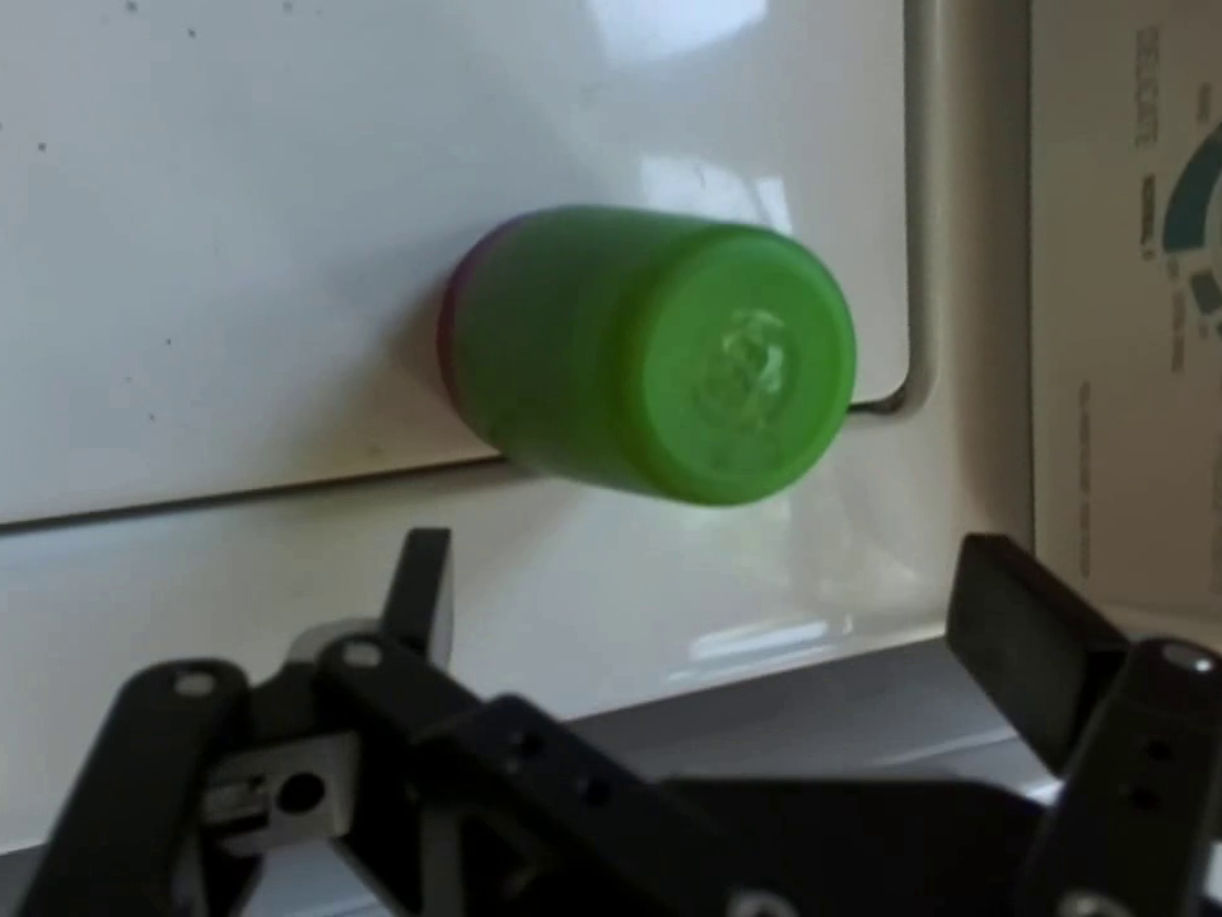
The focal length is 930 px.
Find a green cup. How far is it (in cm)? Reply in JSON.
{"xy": [644, 350], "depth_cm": 17.4}
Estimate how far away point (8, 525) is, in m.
0.24
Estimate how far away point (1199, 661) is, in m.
0.11
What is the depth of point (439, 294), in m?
0.26
